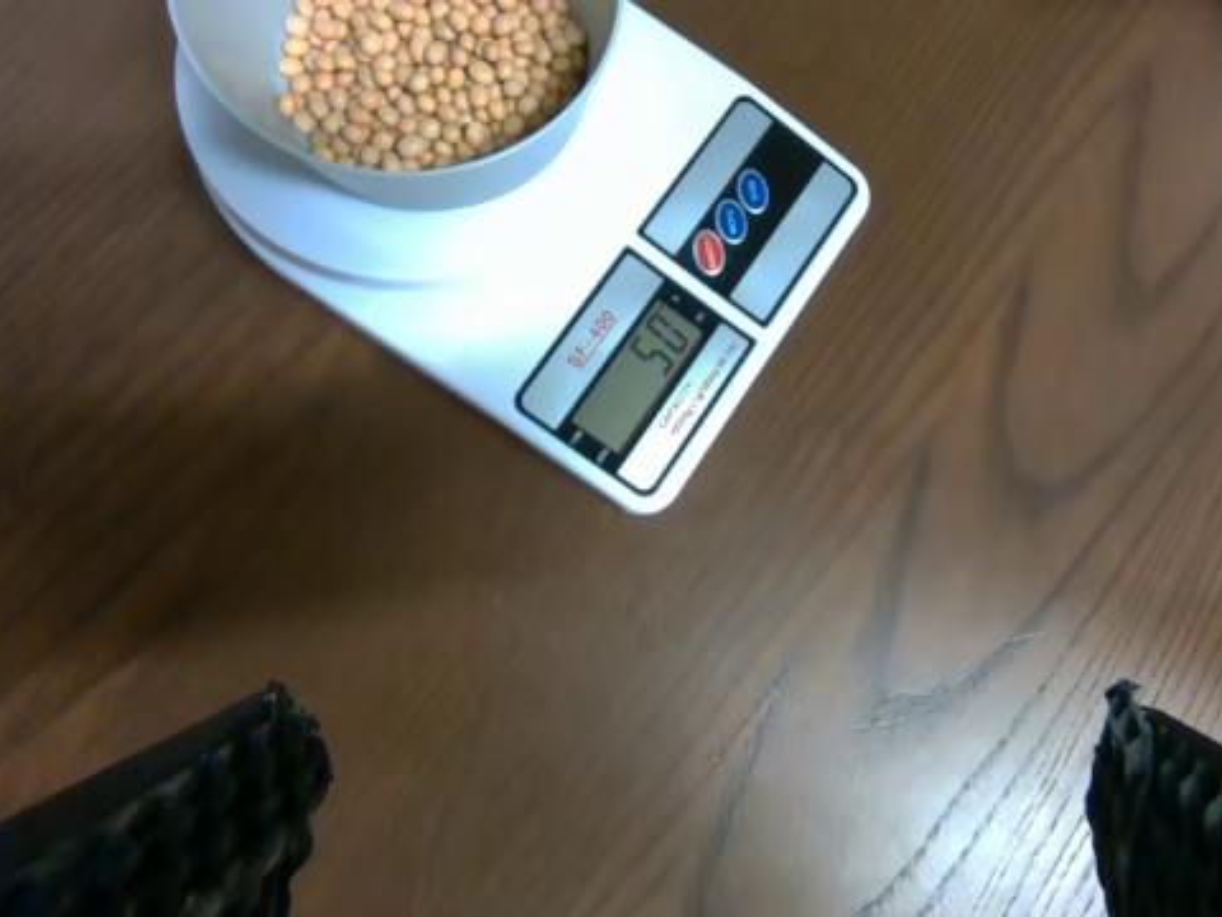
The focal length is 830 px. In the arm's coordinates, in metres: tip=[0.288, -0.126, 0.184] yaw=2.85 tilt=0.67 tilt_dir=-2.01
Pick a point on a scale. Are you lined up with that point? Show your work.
Scale: at (655, 332)
Going straight down, the gripper lands at: (644, 670)
Gap right in the picture ≈ 0.001 m
Gap up in the picture ≈ 0.113 m
Picture right, in the arm's axes = (cos(yaw), sin(yaw)) = (cos(2.85), sin(2.85)) = (-0.958, 0.287)
Picture up, in the arm's axes = (-sin(yaw), cos(yaw)) = (-0.287, -0.958)
Move = gap right × picture right + gap up × picture up = 0.001 × (-0.958, 0.287) + 0.113 × (-0.287, -0.958) = (-0.033, -0.108) m
Target = tip + move = (0.288, -0.126) + (-0.033, -0.108) = (0.255, -0.234) m
Distance to move = √((-0.033)² + (-0.108)²) = 0.113 m
Lined up (within 0.02 m)? 0.113 ≥ 0.02, so no
